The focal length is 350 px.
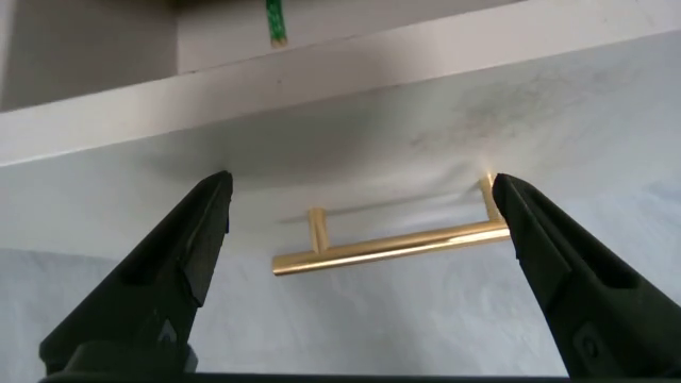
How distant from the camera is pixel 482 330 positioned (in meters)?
0.556

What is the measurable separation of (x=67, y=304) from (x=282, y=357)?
457 millimetres

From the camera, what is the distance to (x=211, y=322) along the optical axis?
24.72 inches

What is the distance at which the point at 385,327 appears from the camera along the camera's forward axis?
576 mm

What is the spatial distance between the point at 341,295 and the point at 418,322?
0.136 meters

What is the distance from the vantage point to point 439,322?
22.32 inches

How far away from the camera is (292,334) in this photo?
1.959ft

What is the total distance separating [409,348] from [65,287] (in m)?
0.684

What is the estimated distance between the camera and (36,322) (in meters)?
0.685

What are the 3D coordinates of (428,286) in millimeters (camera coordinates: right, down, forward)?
(149, 163, 585)

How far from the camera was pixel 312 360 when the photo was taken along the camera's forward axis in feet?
1.903

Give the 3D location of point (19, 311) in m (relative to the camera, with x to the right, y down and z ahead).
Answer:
(-0.646, 0.246, 0.699)

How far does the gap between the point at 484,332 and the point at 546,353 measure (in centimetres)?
9.5

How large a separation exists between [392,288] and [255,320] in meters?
0.247

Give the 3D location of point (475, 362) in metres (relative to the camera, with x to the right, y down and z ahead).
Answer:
(0.214, 0.274, 0.548)

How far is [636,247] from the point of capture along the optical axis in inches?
22.37

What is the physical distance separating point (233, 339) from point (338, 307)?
0.645ft

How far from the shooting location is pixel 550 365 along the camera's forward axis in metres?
0.536
